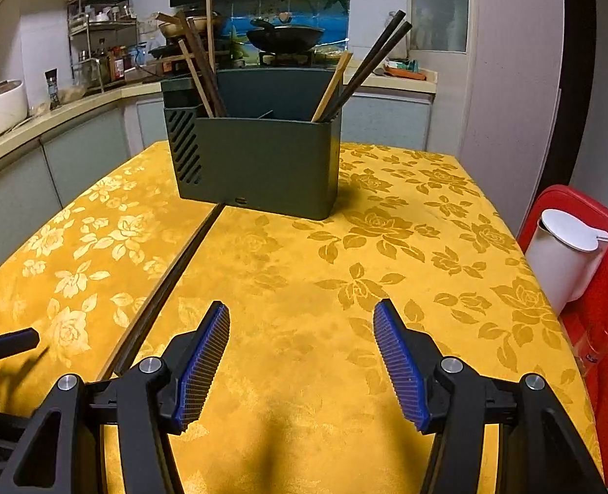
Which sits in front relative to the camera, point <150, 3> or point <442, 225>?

point <442, 225>

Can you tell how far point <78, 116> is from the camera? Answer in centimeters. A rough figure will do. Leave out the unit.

74

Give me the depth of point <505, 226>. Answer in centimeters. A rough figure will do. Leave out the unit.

34

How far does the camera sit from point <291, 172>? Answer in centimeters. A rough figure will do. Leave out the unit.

32

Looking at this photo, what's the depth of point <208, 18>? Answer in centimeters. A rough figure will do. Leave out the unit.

27

